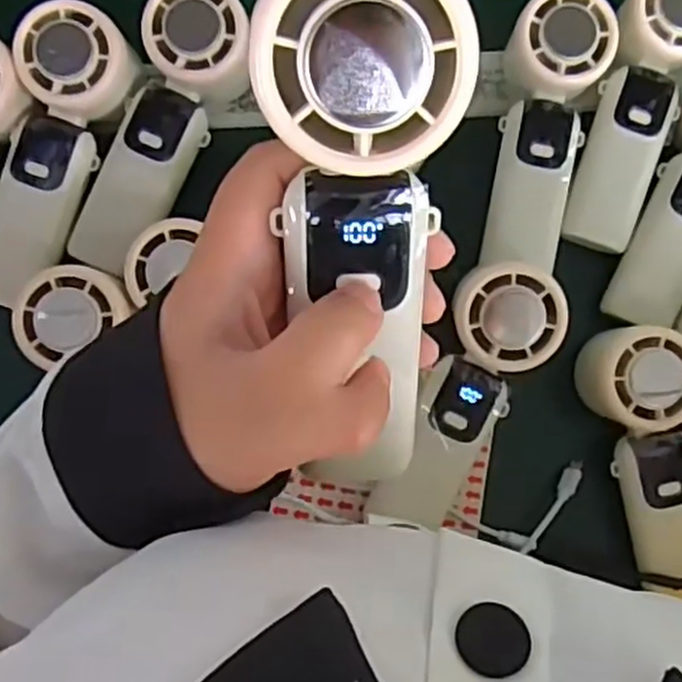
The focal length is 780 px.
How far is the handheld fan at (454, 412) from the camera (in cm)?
42.7
